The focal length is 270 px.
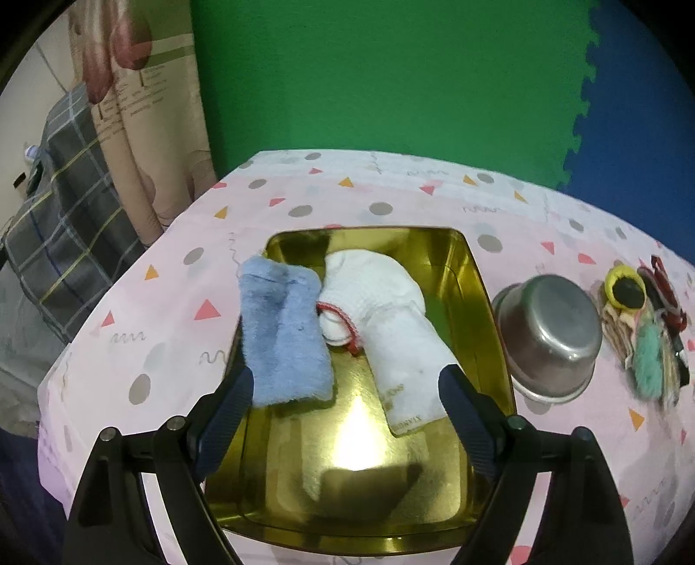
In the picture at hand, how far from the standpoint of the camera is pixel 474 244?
275mm

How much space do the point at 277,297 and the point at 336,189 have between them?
240 millimetres

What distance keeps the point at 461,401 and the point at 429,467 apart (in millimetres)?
97

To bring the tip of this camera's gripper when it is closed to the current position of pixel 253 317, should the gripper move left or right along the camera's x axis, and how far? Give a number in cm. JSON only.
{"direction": "left", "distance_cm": 6.3}

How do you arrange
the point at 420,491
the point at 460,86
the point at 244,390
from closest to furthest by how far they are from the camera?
the point at 244,390 < the point at 420,491 < the point at 460,86

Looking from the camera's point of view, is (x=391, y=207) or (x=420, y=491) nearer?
(x=420, y=491)

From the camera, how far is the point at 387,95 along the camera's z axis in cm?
36.5

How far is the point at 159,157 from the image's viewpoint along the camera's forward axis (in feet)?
1.120

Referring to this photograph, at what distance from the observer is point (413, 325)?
0.170m

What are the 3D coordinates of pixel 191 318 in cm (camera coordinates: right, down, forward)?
(-15.6, 2.4, 23.7)

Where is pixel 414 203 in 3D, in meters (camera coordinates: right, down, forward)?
(0.090, -0.123, 0.334)

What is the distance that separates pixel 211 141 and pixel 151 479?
711 millimetres

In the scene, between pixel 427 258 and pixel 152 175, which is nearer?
pixel 427 258

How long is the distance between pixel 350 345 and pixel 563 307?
7.07 inches

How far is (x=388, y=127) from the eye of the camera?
1.347ft

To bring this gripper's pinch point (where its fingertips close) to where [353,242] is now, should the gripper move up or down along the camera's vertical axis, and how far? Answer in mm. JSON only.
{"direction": "up", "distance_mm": 83}

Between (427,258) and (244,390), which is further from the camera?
(427,258)

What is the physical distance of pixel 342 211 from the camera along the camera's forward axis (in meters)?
0.329

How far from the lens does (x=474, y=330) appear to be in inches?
7.33

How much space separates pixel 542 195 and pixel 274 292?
0.445 meters

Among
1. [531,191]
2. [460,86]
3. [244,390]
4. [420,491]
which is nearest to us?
[244,390]

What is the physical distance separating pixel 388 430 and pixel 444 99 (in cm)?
47.0

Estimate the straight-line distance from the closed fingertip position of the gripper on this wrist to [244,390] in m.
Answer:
0.052

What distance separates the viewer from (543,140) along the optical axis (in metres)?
0.308

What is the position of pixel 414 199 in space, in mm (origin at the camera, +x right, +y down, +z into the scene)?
(92, -129, 338)

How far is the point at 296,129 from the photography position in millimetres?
470

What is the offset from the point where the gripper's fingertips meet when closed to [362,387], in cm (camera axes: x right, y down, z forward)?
(1.2, 3.3, 5.7)
